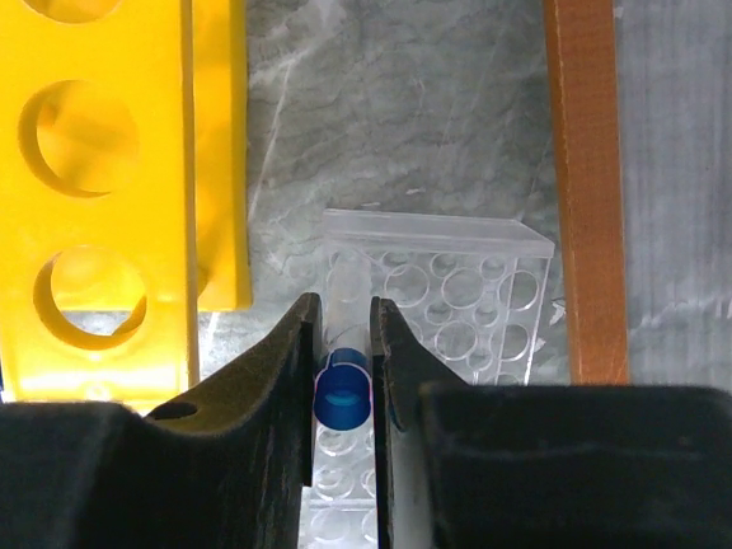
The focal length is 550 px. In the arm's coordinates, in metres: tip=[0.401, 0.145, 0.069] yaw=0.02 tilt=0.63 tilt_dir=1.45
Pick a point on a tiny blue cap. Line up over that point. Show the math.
Tiny blue cap: pixel (343, 383)
Going straight down, the gripper lands at: (349, 310)
Offset right in the picture ~ -0.003 m
Offset up in the picture ~ -0.003 m
Picture right, in the arm's axes = (cos(yaw), sin(yaw)) = (cos(0.02), sin(0.02)) = (1.000, 0.020)
Picture up, in the arm's axes = (-sin(yaw), cos(yaw)) = (-0.020, 1.000)
Move = offset right * picture right + offset up * picture up = -0.003 * (1.000, 0.020) + (-0.003) * (-0.020, 1.000) = (-0.003, -0.003) m
Target = tip + move = (0.401, 0.145) + (-0.003, -0.003) = (0.398, 0.142) m
Distance to move = sqrt((-0.003)**2 + (-0.003)**2) = 0.004 m
Lined up already (within 0.02 m)? 0.004 < 0.02, so yes
